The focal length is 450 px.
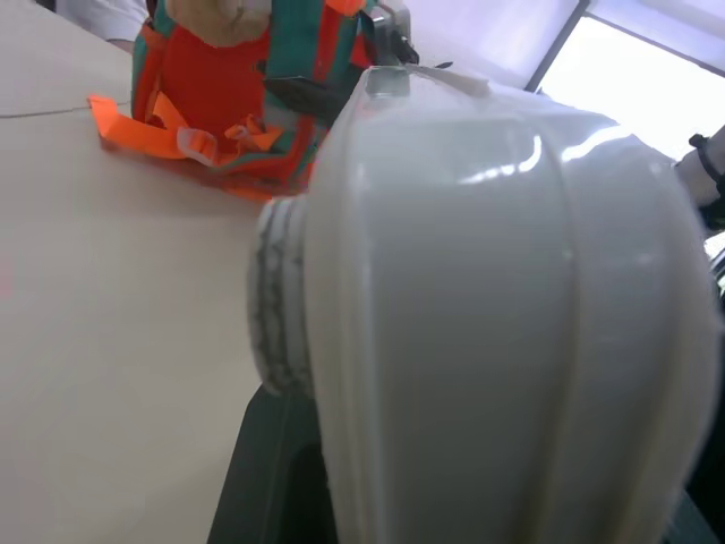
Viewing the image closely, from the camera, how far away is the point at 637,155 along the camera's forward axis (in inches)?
2.40

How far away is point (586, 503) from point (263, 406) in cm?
4.5

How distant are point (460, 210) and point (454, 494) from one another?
33mm

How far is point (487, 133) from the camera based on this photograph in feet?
0.206

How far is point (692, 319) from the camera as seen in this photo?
52mm

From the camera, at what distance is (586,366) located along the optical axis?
51mm

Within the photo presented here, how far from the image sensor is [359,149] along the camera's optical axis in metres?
0.060

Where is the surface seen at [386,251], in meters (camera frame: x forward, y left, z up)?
(0.051, -0.003, 0.003)

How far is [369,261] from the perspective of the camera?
5.1cm

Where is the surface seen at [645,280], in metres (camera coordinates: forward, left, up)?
(0.052, -0.033, -0.001)

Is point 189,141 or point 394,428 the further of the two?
point 189,141

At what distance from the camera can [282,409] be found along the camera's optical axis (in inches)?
2.51

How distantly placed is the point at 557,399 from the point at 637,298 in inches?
0.60

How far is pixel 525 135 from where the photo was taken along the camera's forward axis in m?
0.062

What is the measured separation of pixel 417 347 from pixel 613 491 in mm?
30

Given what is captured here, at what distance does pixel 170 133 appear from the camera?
1.245 feet

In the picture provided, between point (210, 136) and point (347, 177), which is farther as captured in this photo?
point (210, 136)

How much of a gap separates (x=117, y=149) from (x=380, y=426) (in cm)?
38.6

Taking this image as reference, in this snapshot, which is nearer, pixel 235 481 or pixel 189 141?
pixel 235 481

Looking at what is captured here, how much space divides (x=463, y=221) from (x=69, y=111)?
0.428 metres

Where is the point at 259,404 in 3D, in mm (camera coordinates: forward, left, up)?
(69, 16, -20)
